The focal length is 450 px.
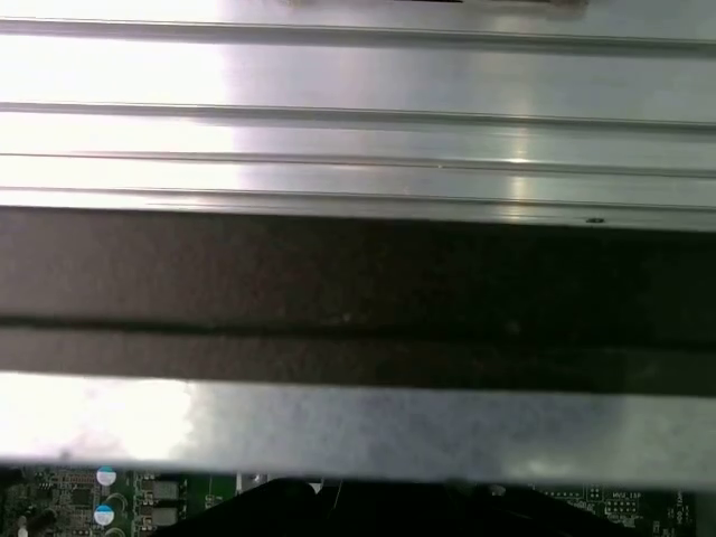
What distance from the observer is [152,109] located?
210 mm

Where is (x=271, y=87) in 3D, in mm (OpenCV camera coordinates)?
(-40, -88, 209)

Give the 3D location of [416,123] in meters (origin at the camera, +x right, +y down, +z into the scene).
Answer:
(0.029, -0.071, 0.211)

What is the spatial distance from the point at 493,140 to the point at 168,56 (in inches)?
6.28

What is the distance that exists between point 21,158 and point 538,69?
250mm

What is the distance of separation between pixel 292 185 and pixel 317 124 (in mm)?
31

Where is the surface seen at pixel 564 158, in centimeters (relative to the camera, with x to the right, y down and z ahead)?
(10.0, -5.5, 21.2)

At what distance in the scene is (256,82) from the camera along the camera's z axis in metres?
0.209

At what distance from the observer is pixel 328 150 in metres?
0.213

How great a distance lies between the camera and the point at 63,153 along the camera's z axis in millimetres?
211

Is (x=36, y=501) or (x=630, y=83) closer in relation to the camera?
(x=36, y=501)

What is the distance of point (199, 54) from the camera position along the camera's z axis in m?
0.208

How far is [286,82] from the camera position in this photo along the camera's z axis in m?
0.209

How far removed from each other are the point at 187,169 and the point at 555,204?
0.583ft

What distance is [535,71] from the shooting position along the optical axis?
20.9 centimetres

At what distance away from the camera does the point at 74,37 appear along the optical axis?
0.679 ft

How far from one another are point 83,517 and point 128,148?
6.40 inches

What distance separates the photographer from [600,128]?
0.691ft
